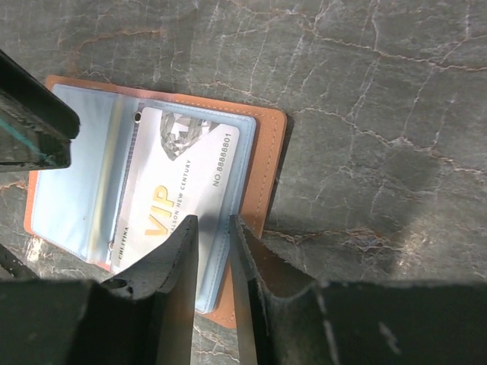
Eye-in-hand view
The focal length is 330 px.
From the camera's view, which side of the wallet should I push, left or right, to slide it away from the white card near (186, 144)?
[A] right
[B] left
[B] left
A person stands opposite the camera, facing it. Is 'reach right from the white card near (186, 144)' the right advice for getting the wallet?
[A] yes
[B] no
[B] no
